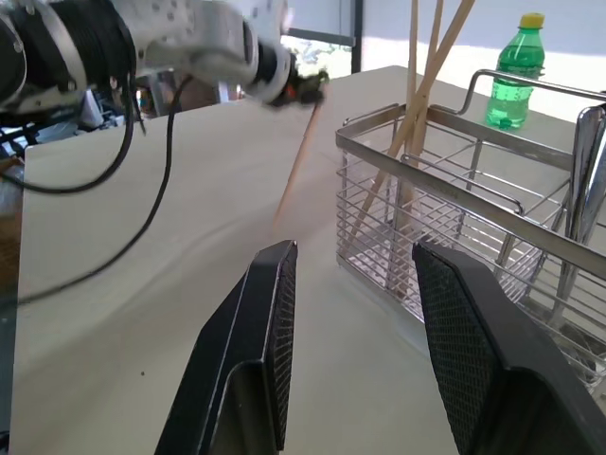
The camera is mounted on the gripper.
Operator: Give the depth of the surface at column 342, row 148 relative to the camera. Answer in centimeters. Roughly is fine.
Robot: Approx. 29 centimeters
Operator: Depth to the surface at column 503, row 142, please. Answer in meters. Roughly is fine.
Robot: Approx. 0.25 meters
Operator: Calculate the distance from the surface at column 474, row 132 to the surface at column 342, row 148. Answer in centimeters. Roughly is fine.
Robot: Approx. 10 centimeters
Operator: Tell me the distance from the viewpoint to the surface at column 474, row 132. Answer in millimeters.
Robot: Approx. 265 millimeters
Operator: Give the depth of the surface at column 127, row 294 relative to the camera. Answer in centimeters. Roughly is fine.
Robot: Approx. 35 centimeters
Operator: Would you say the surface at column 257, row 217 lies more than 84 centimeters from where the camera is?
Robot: No
